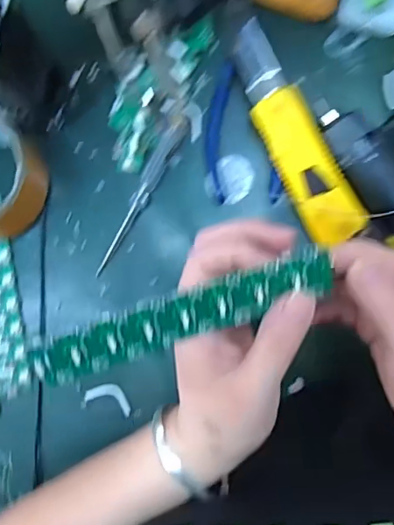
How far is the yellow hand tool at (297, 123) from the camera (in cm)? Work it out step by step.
Opposite edges: (235, 32), (349, 238)
True span parallel to the image plane ≈ 16.8 cm
Span in pixels = √((349 − 235)² + (238 − 32)²) = 235 px
Focal length ≈ 490 px
Depth = focal length × true span ÷ span in pixels = 490 × 16.8 ÷ 235 = 35.0 cm
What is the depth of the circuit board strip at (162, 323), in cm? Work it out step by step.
Opposite edges: (33, 372), (331, 264)
True span parallel to the image plane ≈ 16.2 cm
Span in pixels = √((331 − 33)² + (372 − 264)²) = 317 px
Depth = focal length × true span ÷ span in pixels = 490 × 16.2 ÷ 317 = 25.0 cm
